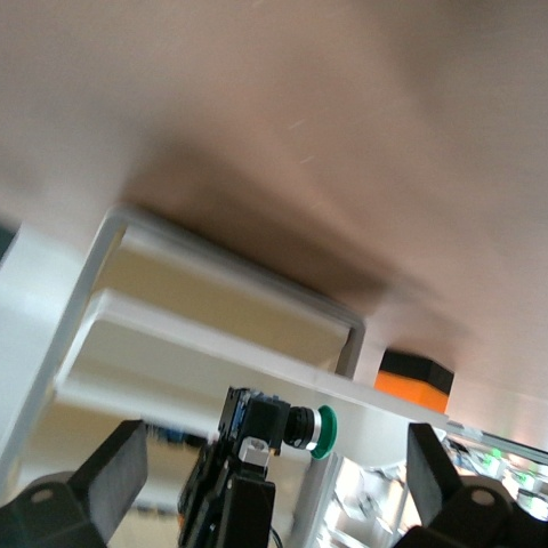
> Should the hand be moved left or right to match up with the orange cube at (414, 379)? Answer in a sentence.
Relative to my fingers, the orange cube at (414, 379) is on my right.
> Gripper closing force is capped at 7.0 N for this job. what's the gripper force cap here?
The gripper closing force is capped at 7.0 N.
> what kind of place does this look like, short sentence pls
It looks like an indoor space, possibly a lab or workshop, with bright lights in the background.
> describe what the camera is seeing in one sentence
A tilted wrist-camera view with two dark gripper fingers at the bottom, a black device with a green round end between them, a grey-framed opening with pale shelf-like layers, and an orange and black block near a plain pinkish-beige surface.
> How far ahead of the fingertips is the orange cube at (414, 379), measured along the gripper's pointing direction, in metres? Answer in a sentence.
The remaining forward travel before the fingers are even with the orange cube at (414, 379) is 0.393 m.
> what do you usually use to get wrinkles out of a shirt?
A clothes iron
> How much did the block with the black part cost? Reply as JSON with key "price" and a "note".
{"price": null, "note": "can't tell the price from a photo"}
